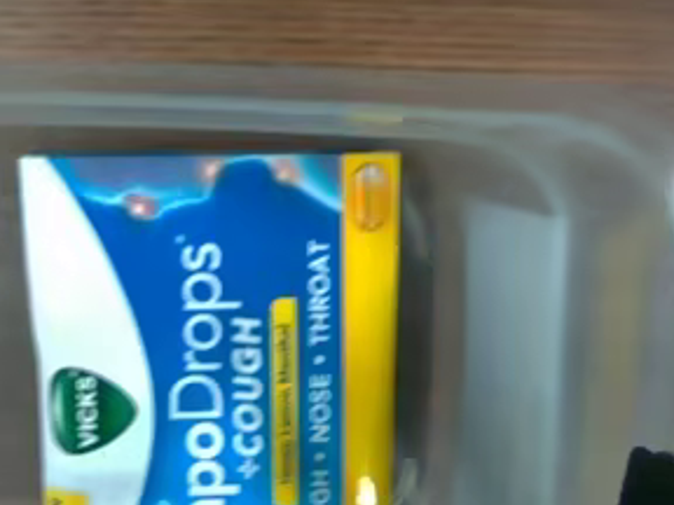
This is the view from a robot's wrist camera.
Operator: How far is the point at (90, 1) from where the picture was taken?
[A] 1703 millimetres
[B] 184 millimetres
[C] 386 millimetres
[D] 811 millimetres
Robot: [B]
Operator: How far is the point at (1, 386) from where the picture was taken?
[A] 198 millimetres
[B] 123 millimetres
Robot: [A]
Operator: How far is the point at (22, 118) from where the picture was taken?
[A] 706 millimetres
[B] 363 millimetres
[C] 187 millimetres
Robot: [C]
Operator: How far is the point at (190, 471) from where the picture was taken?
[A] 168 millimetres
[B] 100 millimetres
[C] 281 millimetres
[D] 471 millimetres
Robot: [A]
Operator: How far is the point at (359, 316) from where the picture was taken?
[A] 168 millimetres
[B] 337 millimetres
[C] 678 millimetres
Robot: [A]
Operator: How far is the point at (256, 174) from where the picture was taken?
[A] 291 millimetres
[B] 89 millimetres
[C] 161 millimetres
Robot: [C]
